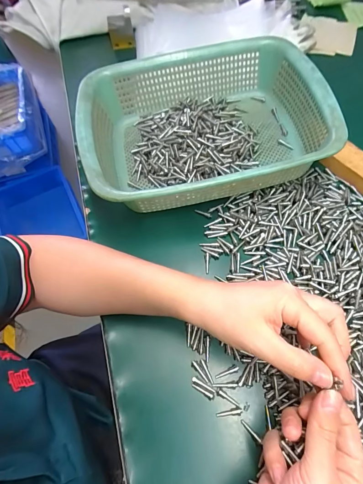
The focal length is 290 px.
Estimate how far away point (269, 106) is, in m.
0.336
